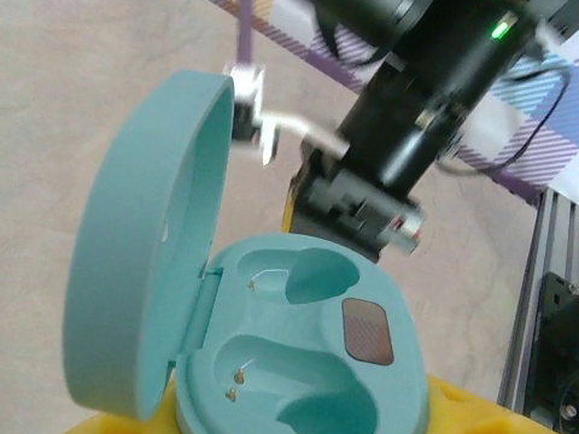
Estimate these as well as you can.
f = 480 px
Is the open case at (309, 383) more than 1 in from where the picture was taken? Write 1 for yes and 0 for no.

1

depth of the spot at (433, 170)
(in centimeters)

Around 63.9 cm

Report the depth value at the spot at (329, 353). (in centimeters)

Around 7.4 cm

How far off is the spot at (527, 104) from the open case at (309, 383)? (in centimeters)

Around 72.1 cm

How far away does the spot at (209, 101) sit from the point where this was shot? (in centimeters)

Around 6.8 cm

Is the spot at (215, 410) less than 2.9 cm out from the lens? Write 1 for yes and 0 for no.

0

